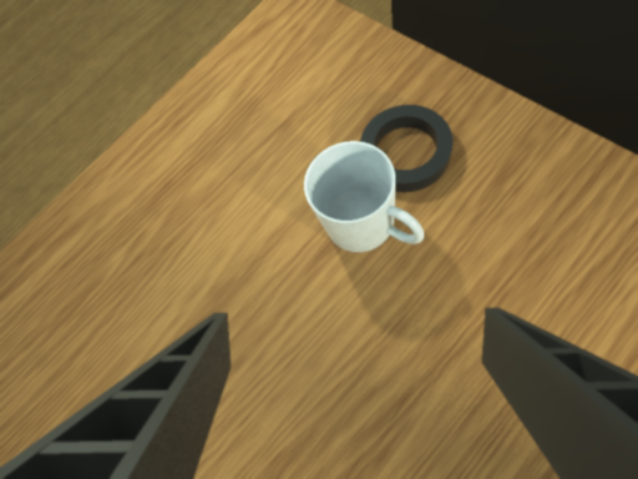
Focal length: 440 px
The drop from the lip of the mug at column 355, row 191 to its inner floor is 3.7 inches.
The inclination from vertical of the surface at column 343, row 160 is 2°.
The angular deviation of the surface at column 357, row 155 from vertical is 2°.
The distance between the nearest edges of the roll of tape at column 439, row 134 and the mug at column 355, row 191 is 0.3 inches.
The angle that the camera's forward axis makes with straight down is 24°.
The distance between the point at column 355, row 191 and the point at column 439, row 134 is 4.8 inches.
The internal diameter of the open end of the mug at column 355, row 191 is 3.5 inches.
